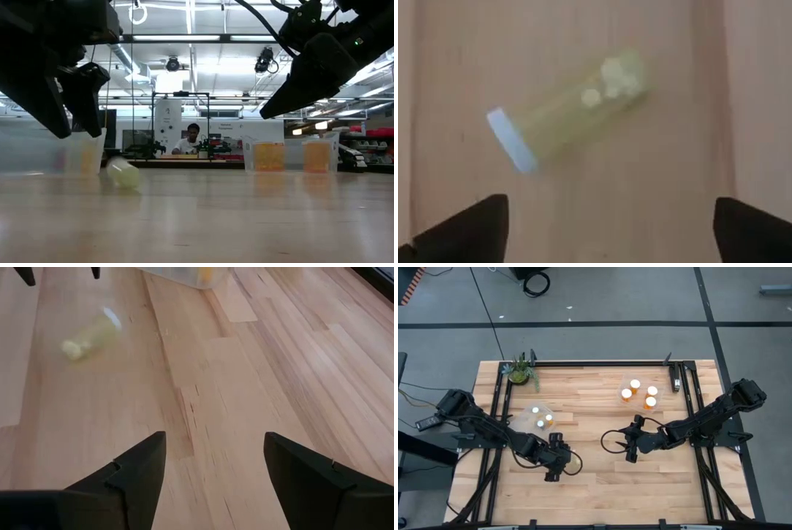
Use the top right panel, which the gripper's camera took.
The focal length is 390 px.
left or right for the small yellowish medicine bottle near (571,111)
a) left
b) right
a
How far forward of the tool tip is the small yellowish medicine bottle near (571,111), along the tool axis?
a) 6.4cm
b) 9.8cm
a
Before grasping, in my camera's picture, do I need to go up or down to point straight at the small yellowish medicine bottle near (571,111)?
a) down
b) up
b
